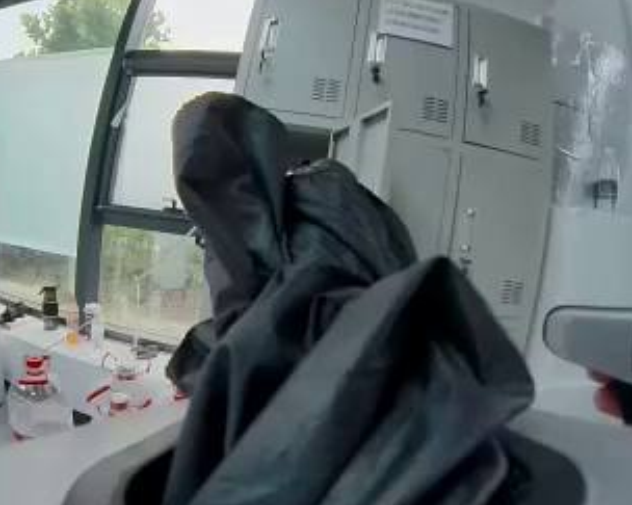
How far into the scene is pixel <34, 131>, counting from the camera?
140.4 cm

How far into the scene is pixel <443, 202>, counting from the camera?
71.6 cm

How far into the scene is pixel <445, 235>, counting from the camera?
72.4 cm

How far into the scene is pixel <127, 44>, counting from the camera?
130.5 cm

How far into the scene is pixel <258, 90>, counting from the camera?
70.5 cm

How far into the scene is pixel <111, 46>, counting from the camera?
136.4 cm

